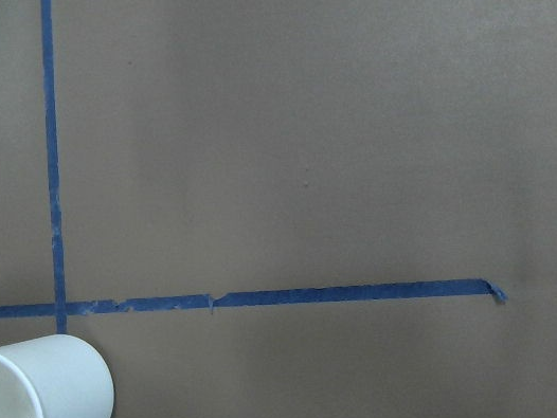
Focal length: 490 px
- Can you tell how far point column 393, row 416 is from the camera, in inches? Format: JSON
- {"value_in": 12}
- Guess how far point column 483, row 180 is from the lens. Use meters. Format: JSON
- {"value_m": 0.31}
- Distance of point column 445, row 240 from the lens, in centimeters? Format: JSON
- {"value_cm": 32}
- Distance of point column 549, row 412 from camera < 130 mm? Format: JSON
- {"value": false}
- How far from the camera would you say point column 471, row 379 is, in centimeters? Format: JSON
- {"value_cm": 31}
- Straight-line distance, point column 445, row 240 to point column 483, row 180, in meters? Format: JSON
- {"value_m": 0.04}
